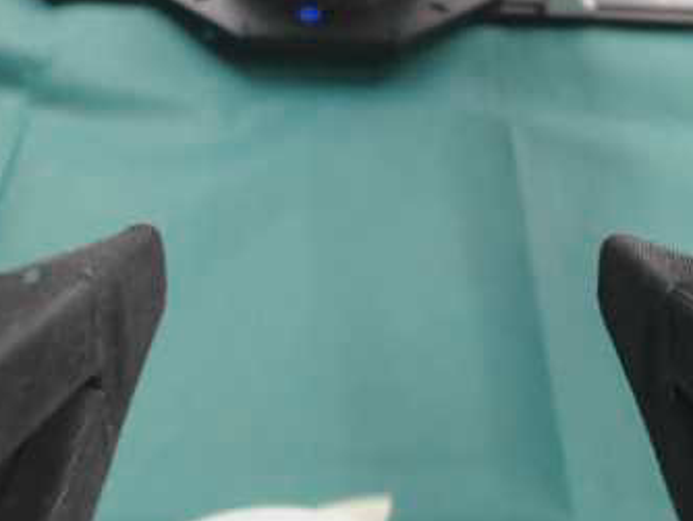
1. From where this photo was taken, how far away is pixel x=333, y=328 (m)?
About 0.530 metres.
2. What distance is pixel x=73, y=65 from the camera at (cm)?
About 65.5 centimetres from the camera.
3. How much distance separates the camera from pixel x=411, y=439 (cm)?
Roughly 48.6 centimetres.
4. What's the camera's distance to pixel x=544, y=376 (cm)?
Approximately 51.0 centimetres.
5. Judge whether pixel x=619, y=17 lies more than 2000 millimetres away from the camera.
No.
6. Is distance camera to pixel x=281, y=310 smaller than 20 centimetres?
No.
